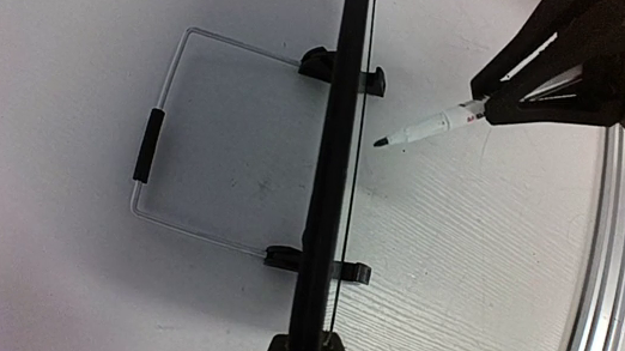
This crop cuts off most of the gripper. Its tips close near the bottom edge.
Operator: Which side would I find the marker on relative to my fingers, left or right?
Robot: right
Operator: Tell me whether the jaws would still fall short of the marker once pushed 2.2 inches along their axis. Yes or no?
Robot: yes
Operator: Give the vertical distance between the gripper's pointing direction and the marker in the hand-mounted camera view.
Robot: up by 0.9 inches
